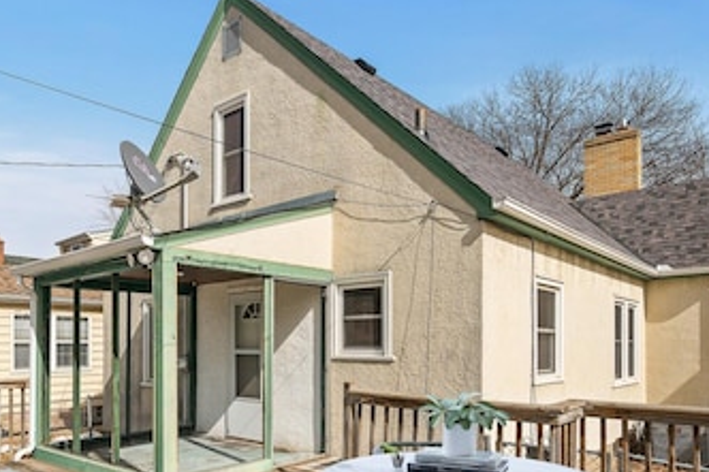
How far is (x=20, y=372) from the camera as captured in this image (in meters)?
13.1

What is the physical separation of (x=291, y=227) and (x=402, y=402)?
250cm

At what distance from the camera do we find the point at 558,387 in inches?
317

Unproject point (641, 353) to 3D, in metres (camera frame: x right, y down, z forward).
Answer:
(5.39, 2.30, 11.68)

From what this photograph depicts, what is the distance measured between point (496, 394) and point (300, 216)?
3.08 meters

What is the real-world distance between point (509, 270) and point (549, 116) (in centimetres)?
1810

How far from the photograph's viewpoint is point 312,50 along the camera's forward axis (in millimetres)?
8372

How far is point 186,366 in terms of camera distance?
8.71 m

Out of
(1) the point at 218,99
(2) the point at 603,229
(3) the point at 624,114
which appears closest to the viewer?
(1) the point at 218,99

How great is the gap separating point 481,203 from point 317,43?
436 centimetres

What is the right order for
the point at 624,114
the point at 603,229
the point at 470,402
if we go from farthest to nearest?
the point at 624,114, the point at 603,229, the point at 470,402

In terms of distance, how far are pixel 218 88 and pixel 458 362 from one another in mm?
5741

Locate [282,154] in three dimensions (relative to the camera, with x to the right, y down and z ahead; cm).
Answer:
(-106, -111, 852)

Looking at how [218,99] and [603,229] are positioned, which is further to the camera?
[603,229]

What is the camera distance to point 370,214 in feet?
24.7

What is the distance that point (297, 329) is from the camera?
300 inches

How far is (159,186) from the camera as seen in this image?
25.2 ft

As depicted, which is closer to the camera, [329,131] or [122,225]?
[329,131]

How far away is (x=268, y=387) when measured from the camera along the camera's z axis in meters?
6.68

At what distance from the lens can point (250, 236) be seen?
259 inches

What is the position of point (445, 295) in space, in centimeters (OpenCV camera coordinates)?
(100, 71, 681)

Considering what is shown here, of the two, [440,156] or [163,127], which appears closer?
[440,156]

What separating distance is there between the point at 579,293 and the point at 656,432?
4.84 metres
